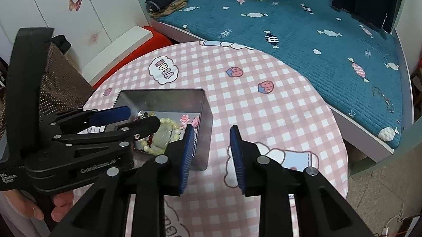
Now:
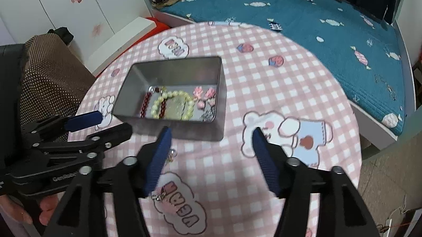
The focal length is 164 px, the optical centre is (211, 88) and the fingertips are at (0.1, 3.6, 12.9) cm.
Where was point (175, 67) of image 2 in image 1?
[162, 94]
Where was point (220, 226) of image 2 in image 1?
out of view
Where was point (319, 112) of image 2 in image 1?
[307, 143]
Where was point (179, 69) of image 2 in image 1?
[166, 96]
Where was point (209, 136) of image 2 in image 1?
[192, 167]
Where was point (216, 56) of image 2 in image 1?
[199, 89]
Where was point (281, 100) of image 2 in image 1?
[268, 131]
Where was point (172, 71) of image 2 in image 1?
[159, 97]
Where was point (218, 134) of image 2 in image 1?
[201, 166]
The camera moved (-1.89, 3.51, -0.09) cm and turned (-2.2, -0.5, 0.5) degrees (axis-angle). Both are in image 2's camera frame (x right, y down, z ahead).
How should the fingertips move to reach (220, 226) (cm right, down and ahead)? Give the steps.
Match in image 1: out of view, so can't triangulate
Estimated depth ≈ 14.4 cm
Right of the camera ≈ 1.1 cm
Down from the camera ≈ 16.5 cm
From the fingertips = (right, down, depth) − fingertips = (1.1, 16.5, 14.4) − (0.1, 3.6, 12.9) = (1.0, 12.9, 1.5) cm
If I closed now, would that point be between the fingertips? no
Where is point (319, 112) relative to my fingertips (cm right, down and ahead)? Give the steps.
Match in image 1: (307, 143)
Lens distortion: too large to triangulate
Estimated depth ≈ 20.2 cm
Right of the camera ≈ 16.2 cm
Down from the camera ≈ 3.6 cm
From the fingertips = (right, down, depth) − fingertips = (16.2, 3.6, 20.2) − (0.1, 3.6, 12.9) = (16.1, 0.0, 7.3) cm
If I closed now, would that point be between the fingertips? no
